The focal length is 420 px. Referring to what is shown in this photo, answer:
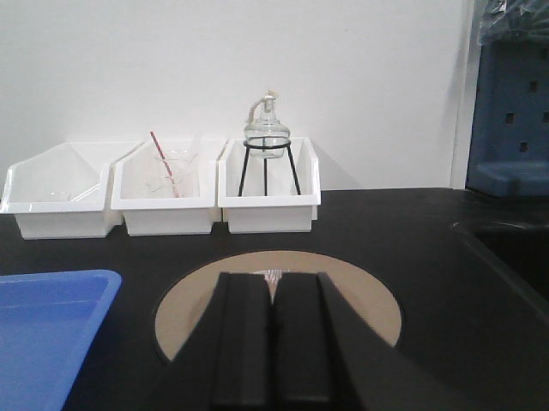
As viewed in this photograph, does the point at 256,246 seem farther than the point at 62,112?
No

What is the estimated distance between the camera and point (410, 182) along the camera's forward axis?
2.840 feet

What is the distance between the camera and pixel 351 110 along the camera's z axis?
2.695 feet

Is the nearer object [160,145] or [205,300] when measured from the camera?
[205,300]

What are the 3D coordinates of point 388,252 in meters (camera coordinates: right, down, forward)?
(0.160, 0.084, 0.599)

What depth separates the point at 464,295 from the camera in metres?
0.491

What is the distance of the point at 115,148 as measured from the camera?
827 millimetres

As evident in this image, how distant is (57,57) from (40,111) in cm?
10.7

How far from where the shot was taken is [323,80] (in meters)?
0.803

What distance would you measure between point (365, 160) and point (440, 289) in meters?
0.393

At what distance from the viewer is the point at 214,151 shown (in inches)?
32.54

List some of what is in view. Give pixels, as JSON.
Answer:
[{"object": "disk", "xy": [364, 312]}]

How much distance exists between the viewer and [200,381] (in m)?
0.072

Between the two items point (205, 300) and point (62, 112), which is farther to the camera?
point (62, 112)

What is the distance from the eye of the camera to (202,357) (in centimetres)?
7.9

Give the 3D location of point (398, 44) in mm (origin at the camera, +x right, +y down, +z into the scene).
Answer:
(227, -271, 785)

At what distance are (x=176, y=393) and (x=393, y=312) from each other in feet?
1.159

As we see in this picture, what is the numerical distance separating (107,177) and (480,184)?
66.3 centimetres
